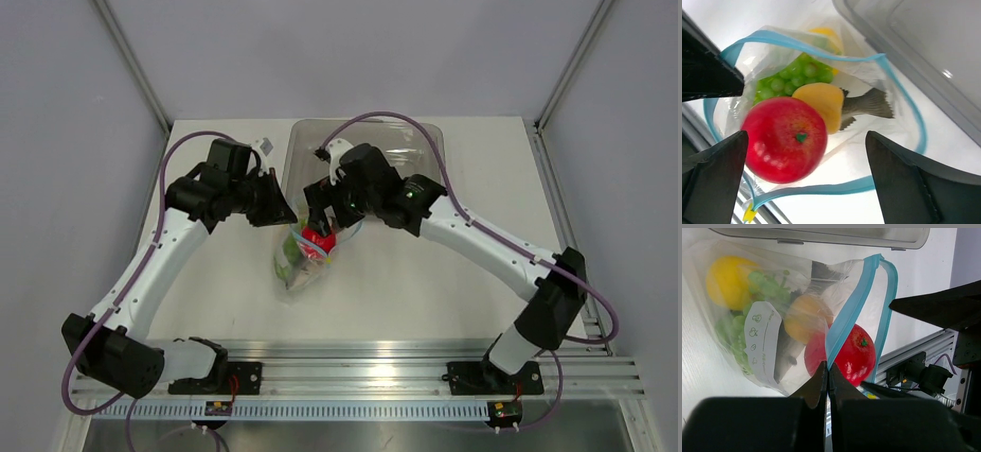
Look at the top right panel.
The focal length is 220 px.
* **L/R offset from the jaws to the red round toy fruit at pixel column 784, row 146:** Left by 17 mm.
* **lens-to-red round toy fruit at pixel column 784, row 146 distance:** 166 mm.
